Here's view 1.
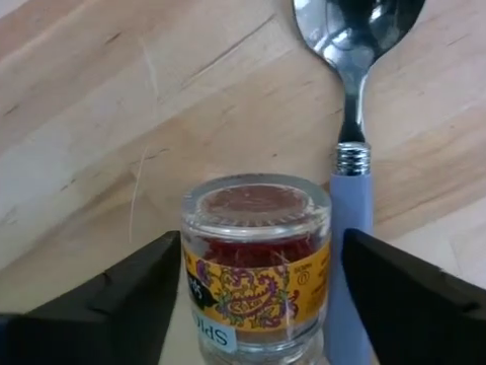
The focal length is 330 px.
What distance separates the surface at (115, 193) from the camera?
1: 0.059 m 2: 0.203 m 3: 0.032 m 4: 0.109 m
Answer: 4: 0.109 m
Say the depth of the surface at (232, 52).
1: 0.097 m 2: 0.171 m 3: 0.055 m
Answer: 1: 0.097 m
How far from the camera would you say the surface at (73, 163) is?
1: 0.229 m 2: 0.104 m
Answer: 2: 0.104 m
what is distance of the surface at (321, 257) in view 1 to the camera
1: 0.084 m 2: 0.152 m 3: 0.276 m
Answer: 1: 0.084 m
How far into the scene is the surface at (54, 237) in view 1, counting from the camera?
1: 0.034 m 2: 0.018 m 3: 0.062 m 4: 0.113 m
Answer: 4: 0.113 m
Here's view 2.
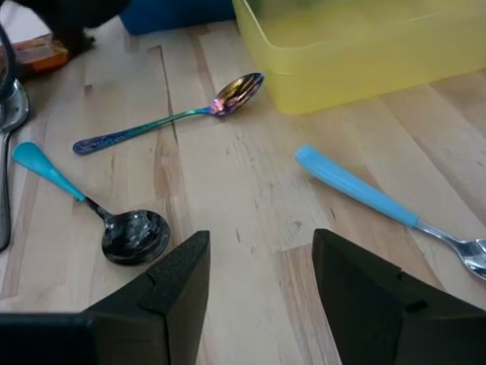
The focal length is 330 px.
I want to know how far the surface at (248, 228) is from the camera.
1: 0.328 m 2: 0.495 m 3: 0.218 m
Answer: 3: 0.218 m
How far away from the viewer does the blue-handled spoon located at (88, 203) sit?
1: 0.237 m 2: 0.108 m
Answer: 1: 0.237 m
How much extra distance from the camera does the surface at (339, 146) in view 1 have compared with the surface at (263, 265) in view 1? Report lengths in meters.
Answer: 0.027 m
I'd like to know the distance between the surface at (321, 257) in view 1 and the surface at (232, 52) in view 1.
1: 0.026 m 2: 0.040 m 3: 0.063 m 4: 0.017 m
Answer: 3: 0.063 m
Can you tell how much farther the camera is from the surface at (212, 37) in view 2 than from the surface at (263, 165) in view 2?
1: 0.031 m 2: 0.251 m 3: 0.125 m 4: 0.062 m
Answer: 3: 0.125 m
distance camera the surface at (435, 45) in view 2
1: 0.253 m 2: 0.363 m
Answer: 1: 0.253 m
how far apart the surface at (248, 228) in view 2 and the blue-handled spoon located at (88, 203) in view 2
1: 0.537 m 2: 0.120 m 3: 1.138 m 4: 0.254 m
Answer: 2: 0.120 m
